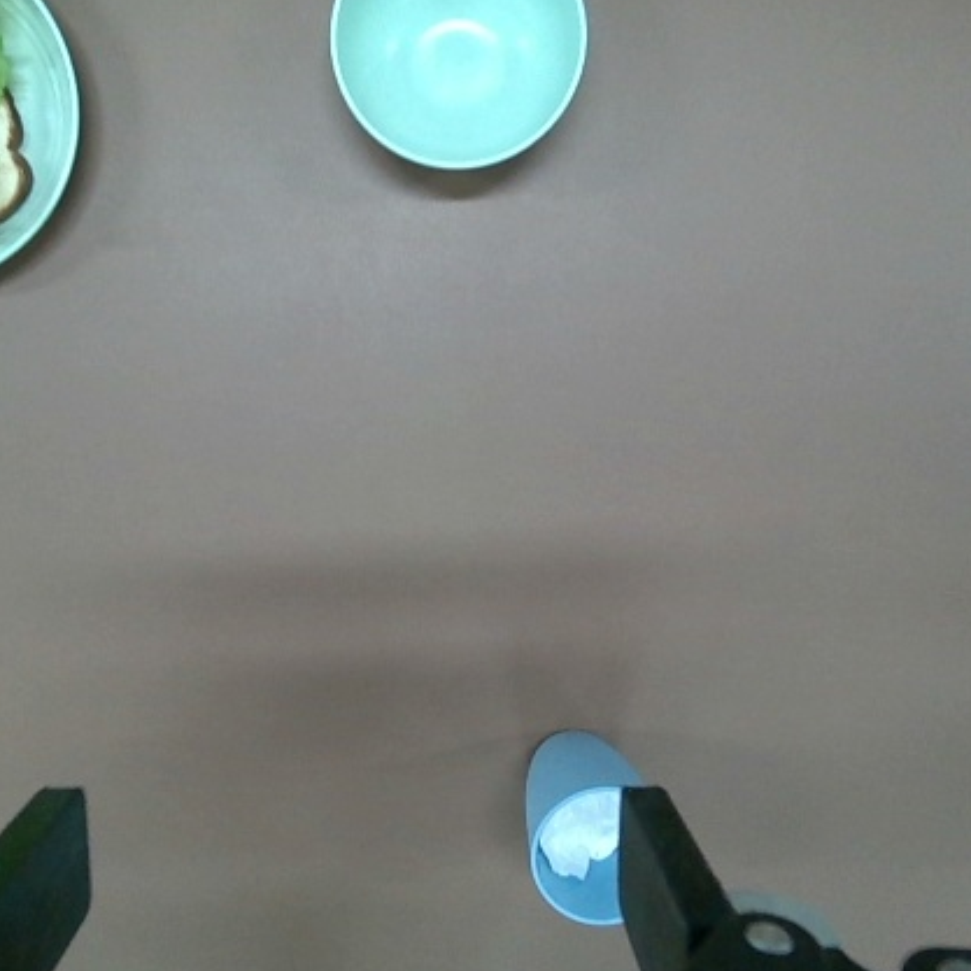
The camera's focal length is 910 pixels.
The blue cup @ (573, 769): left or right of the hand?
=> For the blue cup @ (573, 769), it's right.
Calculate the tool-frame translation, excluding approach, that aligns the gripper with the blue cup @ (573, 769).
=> Move the gripper 10.2 centimeters to the right and 14.0 centimeters down.
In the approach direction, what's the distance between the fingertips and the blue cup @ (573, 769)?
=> About 33.7 centimeters, forward only.
